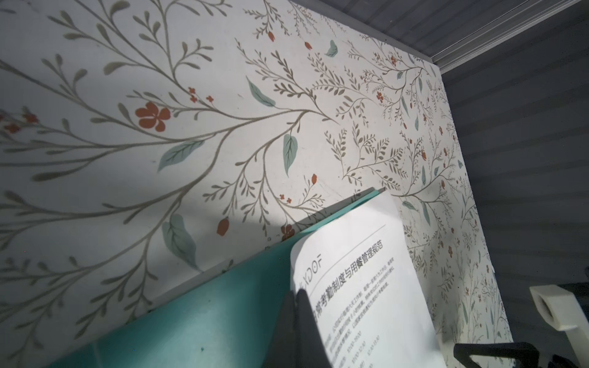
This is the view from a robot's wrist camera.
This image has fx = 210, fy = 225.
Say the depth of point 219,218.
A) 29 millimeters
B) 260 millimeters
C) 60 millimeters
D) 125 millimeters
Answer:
D) 125 millimeters
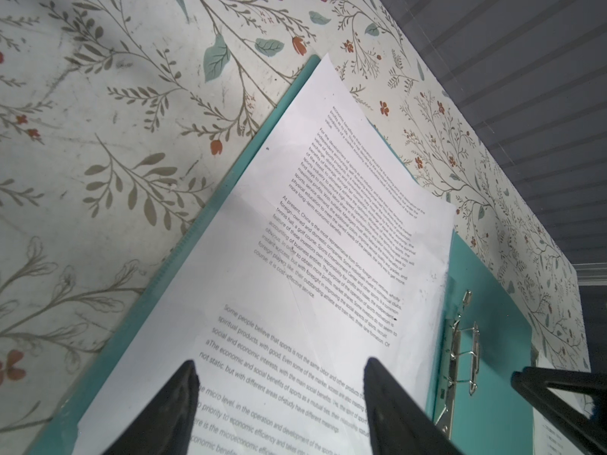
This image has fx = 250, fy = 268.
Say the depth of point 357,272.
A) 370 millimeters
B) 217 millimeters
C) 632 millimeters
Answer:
B) 217 millimeters
